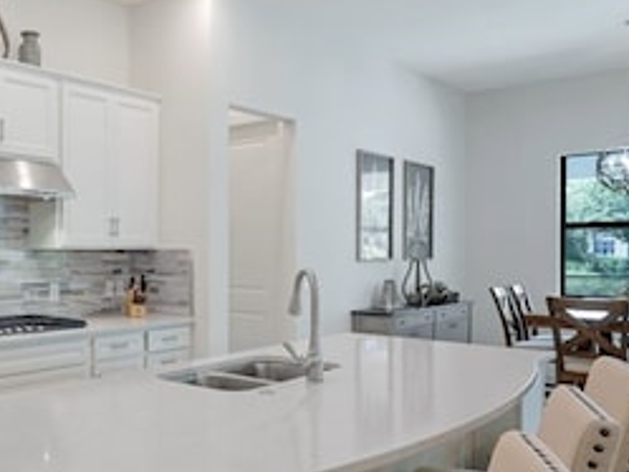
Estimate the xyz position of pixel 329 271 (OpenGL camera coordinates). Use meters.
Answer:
(0.06, -0.29, -5.54)

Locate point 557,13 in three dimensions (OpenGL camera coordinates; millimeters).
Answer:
(1625, 1594, -5700)

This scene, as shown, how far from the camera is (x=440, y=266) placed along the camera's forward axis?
7580 millimetres

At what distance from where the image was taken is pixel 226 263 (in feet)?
14.6

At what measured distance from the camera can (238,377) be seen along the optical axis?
7.99 feet

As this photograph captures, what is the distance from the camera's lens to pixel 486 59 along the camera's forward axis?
22.4 ft

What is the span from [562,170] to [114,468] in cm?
707

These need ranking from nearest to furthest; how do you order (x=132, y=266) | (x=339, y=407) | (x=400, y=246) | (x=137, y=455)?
(x=137, y=455) < (x=339, y=407) < (x=132, y=266) < (x=400, y=246)

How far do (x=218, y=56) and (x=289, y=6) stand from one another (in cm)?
88

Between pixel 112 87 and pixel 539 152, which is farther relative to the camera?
pixel 539 152

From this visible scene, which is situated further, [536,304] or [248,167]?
[536,304]

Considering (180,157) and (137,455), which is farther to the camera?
(180,157)

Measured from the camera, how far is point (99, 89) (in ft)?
13.2

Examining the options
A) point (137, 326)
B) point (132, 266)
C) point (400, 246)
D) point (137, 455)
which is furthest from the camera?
point (400, 246)

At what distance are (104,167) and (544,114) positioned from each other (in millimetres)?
5130

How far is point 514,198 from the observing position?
7.91 meters

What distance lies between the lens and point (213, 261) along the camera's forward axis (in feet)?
14.2

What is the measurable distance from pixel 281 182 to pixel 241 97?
819 mm

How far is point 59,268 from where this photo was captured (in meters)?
4.13

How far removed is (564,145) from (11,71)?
5.76m

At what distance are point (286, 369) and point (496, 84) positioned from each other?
5891mm

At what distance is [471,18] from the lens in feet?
18.6

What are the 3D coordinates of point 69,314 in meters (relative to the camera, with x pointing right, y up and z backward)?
(-1.59, -0.51, -4.16)
